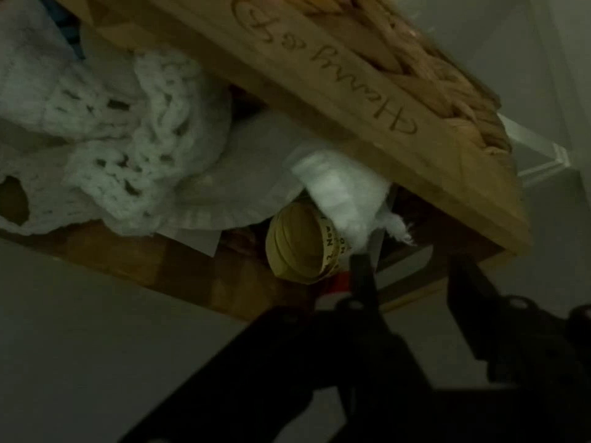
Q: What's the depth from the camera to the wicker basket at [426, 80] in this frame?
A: 21.4 cm
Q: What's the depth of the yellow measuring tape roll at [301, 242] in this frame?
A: 32.9 cm
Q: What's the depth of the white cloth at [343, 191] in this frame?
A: 17.6 cm
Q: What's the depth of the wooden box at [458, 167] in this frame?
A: 19.9 cm
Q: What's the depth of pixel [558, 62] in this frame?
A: 36.6 cm
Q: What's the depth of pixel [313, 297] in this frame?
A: 34.2 cm
